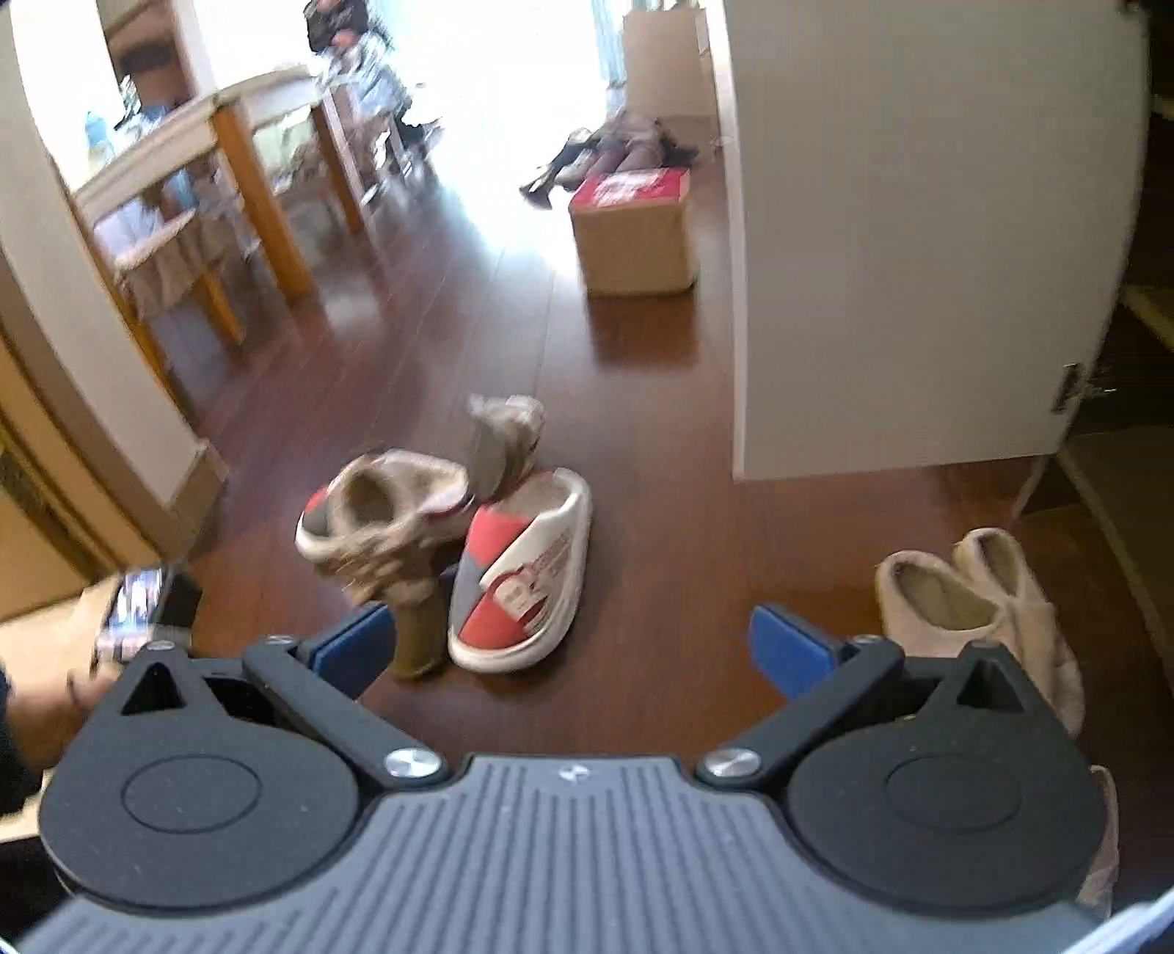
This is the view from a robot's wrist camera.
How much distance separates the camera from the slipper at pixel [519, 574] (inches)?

20.4

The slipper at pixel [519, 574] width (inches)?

5.0

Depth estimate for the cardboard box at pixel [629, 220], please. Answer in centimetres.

92.4

